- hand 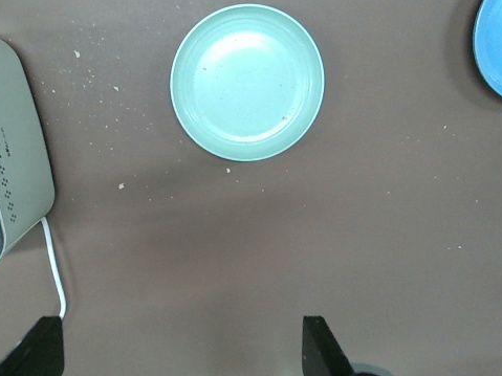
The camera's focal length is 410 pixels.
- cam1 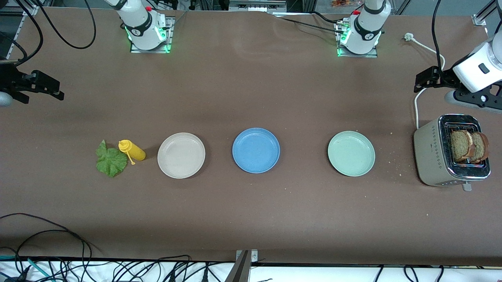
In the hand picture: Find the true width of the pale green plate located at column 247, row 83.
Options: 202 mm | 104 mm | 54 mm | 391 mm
202 mm
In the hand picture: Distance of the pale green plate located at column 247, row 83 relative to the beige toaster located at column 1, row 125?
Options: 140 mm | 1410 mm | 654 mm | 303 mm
303 mm
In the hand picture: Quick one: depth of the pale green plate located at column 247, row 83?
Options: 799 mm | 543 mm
543 mm
